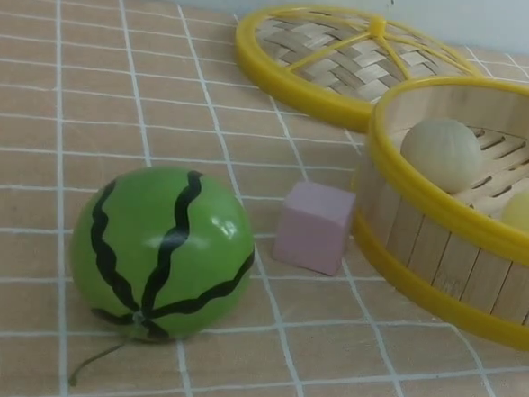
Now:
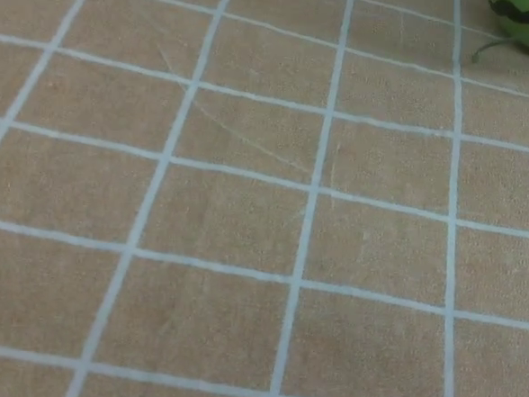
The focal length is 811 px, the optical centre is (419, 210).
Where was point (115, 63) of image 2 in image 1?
out of view
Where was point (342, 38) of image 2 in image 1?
out of view
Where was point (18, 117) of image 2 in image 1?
out of view
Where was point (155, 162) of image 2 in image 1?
out of view
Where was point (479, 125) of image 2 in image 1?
out of view
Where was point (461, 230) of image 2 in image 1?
out of view
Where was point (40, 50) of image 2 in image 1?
out of view
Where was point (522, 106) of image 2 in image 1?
out of view
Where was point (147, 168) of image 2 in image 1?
out of view
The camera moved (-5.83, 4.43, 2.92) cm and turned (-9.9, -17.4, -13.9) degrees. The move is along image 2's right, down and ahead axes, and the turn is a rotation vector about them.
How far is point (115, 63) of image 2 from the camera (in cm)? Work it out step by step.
Same point in image 1: out of view, so can't triangulate
Estimated depth ≈ 27.5 cm
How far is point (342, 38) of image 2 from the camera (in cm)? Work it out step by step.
Same point in image 1: out of view, so can't triangulate
Estimated depth ≈ 31.9 cm
